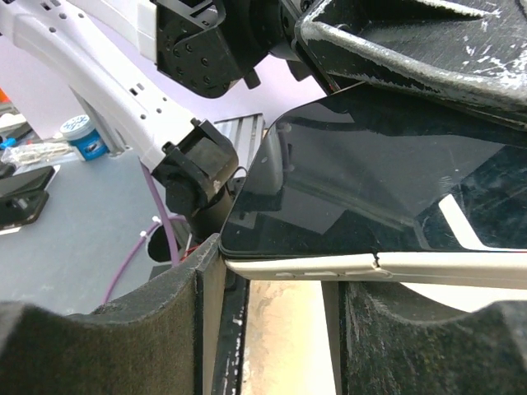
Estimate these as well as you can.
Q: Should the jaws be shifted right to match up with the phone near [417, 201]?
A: yes
